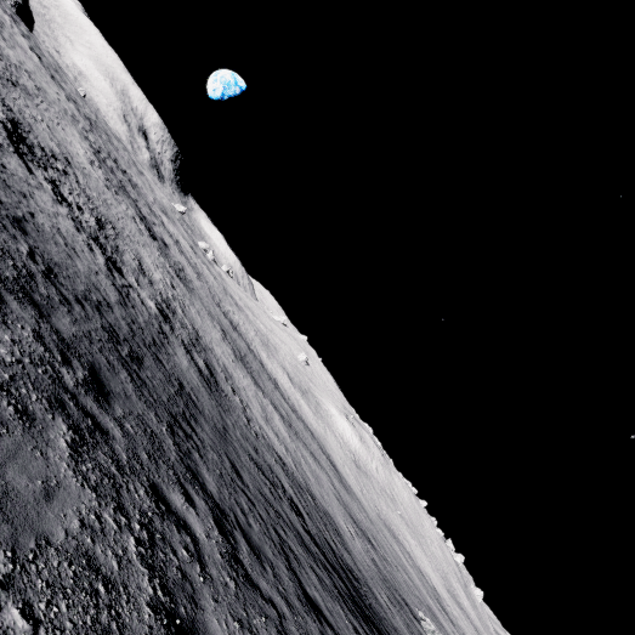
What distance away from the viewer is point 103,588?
9.87 feet

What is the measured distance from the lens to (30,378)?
4.54 m

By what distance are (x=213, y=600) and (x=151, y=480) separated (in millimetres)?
1835

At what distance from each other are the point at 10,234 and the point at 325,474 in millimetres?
34278

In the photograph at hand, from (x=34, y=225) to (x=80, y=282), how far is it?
2060 millimetres

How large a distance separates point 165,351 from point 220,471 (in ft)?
23.2

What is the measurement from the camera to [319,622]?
7.45m

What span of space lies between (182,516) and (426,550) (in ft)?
262

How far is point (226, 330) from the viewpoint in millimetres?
42252

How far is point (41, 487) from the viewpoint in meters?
3.27

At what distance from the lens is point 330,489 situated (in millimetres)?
32923

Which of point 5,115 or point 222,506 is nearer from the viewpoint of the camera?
point 222,506

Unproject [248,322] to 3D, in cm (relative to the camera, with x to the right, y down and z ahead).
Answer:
(-1359, 115, 7561)

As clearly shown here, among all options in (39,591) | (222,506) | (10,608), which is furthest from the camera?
(222,506)

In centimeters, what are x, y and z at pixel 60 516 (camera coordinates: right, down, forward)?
(-221, 171, 320)

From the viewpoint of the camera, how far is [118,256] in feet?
66.4

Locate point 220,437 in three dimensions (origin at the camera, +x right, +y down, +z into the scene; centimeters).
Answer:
(-325, 401, 1261)

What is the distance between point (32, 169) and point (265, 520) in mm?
16972

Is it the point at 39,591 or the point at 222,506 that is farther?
the point at 222,506

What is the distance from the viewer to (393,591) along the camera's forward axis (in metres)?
26.4

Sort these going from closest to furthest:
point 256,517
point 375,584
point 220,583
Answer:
point 220,583, point 256,517, point 375,584

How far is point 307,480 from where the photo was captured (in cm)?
2595

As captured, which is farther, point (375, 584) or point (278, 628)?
point (375, 584)
